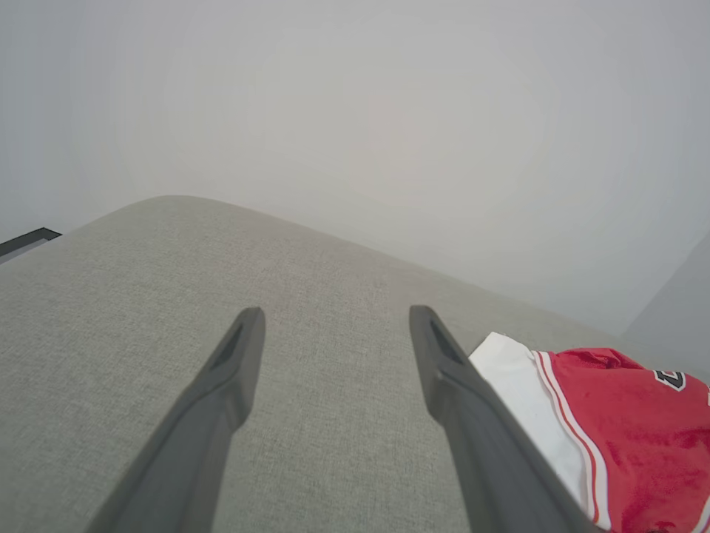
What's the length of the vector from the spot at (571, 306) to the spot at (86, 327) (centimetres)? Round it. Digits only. 84
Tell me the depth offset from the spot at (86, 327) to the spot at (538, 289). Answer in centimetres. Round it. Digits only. 52
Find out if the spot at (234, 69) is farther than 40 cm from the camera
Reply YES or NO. YES
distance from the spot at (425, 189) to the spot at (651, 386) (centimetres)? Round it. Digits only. 48
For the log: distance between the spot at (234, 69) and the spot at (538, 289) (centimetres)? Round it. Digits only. 73
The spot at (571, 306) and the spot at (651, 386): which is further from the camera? spot at (571, 306)
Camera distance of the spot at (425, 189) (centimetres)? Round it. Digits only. 70
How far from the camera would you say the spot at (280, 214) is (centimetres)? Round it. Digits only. 76
